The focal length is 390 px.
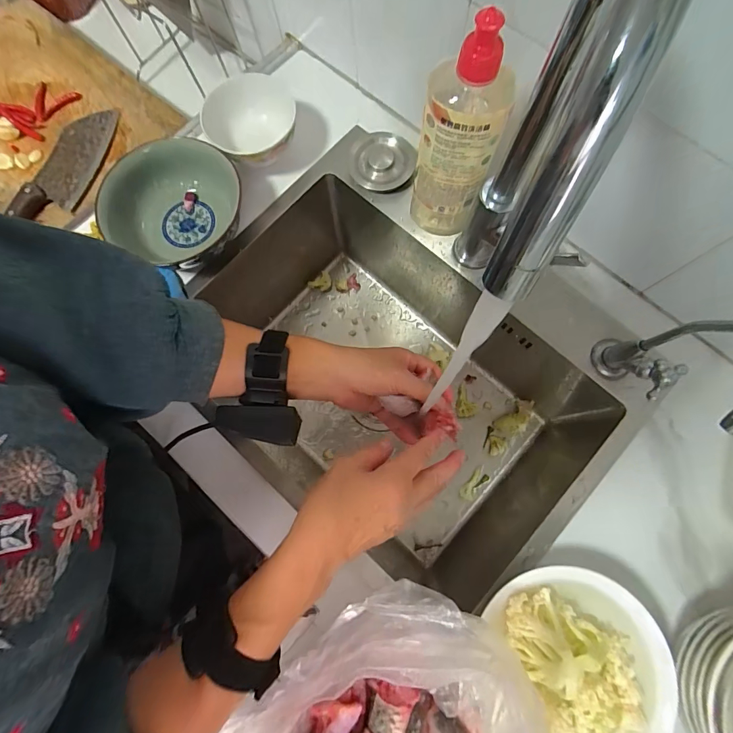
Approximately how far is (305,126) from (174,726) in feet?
1.933

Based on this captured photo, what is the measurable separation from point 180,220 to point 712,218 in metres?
0.583

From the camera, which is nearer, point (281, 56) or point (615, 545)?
point (615, 545)

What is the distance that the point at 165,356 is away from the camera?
308 mm

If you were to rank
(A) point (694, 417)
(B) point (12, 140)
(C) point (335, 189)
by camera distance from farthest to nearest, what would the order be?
1. (B) point (12, 140)
2. (C) point (335, 189)
3. (A) point (694, 417)

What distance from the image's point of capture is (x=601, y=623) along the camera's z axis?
0.363 meters

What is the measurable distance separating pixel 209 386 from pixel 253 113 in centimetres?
35.9

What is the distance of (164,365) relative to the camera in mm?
310

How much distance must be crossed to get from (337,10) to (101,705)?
0.752 meters

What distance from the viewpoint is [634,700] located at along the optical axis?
334mm

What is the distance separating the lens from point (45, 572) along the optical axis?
0.707ft

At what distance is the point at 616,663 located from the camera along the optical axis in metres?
0.341

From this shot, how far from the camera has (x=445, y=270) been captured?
19.15 inches

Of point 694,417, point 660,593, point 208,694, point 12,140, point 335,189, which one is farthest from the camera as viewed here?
point 12,140

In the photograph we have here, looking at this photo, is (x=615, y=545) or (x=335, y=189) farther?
(x=335, y=189)

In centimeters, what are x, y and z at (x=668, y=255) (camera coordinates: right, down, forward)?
(33.0, -12.1, 42.3)

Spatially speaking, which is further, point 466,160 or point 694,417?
point 694,417

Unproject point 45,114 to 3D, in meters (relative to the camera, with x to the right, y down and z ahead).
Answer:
(-0.498, -0.391, 0.605)

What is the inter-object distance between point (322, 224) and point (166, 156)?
0.262 metres

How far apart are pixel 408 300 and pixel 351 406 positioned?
31.7 centimetres

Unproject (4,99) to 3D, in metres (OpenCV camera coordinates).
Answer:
(-0.573, -0.422, 0.617)

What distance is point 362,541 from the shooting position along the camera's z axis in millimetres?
281

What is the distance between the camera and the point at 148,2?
23.18 inches
